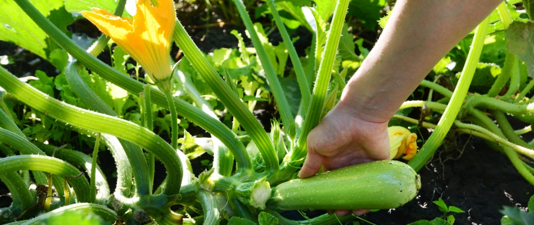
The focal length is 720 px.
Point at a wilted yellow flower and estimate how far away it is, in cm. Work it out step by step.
Location: (402, 143)
Endpoints: (393, 126), (411, 159)
Apparent size = sqrt((411 - 393)^2 + (159 - 126)^2) = 38 px
Real size: about 5.4 cm
Depth = focal length * real size / apparent size = 720 * 5.4 / 38 = 102.3 cm
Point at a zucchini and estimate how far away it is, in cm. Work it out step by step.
Location: (350, 188)
Endpoints: (267, 202), (420, 179)
Apparent size = sqrt((420 - 267)^2 + (202 - 179)^2) = 155 px
Real size: about 18.3 cm
Depth = focal length * real size / apparent size = 720 * 18.3 / 155 = 85.0 cm
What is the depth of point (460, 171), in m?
1.087
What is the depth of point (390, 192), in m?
0.832
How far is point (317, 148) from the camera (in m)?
0.865
